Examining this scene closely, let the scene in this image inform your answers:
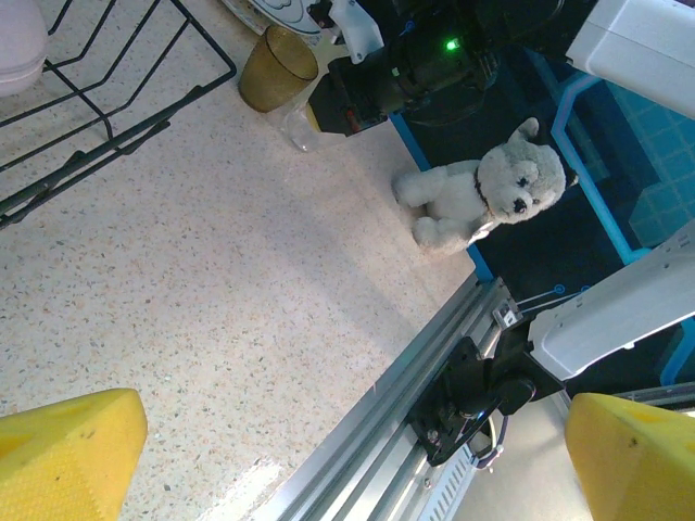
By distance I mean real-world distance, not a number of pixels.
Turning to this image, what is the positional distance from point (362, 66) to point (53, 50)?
10.56 inches

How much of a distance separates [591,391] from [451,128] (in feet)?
1.82

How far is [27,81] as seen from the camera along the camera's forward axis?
0.30m

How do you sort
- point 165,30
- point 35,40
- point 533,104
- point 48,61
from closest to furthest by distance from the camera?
point 35,40
point 48,61
point 165,30
point 533,104

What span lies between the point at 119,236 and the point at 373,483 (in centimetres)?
32.8

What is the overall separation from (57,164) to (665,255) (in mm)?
509

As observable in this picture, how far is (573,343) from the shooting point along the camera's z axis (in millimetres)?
418

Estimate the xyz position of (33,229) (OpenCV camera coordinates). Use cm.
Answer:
(-22.4, -2.2, 29.8)

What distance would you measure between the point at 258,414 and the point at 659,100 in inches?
15.57

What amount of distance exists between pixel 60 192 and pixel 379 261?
36.4cm

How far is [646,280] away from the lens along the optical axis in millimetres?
365

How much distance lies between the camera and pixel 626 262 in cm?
68.1

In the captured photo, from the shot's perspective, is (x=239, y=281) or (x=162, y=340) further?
(x=239, y=281)

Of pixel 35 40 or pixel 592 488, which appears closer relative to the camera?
pixel 592 488

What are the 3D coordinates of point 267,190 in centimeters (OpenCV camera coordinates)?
(-8.9, -7.8, 47.4)

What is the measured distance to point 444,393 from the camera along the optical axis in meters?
0.53

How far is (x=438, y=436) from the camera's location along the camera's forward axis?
19.27 inches

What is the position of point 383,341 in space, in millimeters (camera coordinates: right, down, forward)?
(44, 98, 509)

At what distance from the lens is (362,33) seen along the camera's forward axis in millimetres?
388

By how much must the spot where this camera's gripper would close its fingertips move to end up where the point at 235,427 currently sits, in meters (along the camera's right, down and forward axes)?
(-0.093, 0.102, 0.250)

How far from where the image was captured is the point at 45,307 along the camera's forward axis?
285mm

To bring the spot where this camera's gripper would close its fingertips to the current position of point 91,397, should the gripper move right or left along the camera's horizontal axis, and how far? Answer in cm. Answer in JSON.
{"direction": "left", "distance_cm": 5.3}

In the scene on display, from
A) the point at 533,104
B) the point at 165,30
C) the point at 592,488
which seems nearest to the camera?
the point at 592,488

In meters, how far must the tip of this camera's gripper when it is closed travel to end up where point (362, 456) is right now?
0.36

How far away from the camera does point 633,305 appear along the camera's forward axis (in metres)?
0.38

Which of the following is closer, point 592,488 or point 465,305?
point 592,488

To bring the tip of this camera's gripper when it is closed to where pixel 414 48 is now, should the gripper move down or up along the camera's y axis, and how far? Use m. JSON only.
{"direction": "up", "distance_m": 0.208}
